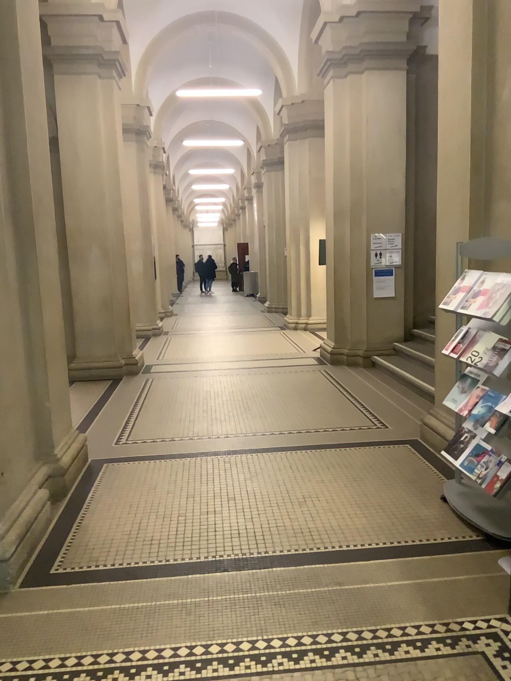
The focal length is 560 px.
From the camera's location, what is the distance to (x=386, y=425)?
493 cm

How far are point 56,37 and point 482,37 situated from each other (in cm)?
298

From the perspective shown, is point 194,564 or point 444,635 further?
point 194,564

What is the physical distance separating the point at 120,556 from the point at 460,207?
321cm

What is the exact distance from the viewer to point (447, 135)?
4191 mm

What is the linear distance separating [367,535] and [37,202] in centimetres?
288

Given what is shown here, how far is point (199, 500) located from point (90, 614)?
1.22 meters

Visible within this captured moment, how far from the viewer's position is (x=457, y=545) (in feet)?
9.69

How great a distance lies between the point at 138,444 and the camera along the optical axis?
15.5ft

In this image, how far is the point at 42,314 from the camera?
3.68 metres

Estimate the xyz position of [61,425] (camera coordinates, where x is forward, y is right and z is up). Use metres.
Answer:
(3.98, -1.36, -0.65)

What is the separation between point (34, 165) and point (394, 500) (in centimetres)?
313

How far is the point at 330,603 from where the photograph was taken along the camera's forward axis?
2500 mm

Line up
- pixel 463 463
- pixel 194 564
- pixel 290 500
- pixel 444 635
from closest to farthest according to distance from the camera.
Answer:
pixel 444 635, pixel 194 564, pixel 463 463, pixel 290 500

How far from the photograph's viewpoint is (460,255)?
395 cm

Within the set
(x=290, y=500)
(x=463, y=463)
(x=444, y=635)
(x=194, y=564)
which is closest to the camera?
(x=444, y=635)

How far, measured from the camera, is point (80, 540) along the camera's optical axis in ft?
10.3

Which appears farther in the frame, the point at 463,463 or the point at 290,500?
the point at 290,500

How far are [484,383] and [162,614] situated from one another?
2.02 meters

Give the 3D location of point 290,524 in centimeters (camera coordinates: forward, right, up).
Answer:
(327, 21, -111)

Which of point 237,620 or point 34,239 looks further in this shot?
point 34,239

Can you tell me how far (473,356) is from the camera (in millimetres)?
3191

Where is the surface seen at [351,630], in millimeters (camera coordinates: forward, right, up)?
(2320, 399, -1225)
